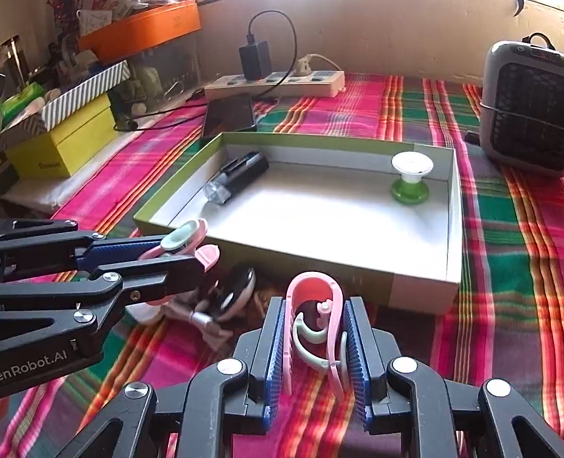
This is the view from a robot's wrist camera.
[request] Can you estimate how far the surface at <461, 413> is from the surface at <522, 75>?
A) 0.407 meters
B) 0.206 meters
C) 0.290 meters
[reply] C
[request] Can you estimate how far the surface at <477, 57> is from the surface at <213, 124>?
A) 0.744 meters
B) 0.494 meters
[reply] B
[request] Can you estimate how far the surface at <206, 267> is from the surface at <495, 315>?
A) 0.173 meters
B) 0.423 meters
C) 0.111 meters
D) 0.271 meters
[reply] A
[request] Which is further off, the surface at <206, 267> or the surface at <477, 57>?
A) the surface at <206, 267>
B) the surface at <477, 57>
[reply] B
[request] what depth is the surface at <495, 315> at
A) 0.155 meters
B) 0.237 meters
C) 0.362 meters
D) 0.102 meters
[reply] A
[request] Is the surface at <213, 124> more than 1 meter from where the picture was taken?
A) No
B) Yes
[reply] A
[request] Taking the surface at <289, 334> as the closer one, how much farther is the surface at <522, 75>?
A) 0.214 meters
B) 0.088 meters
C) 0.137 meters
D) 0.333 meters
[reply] B
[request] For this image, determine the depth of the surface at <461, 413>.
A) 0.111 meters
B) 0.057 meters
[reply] B
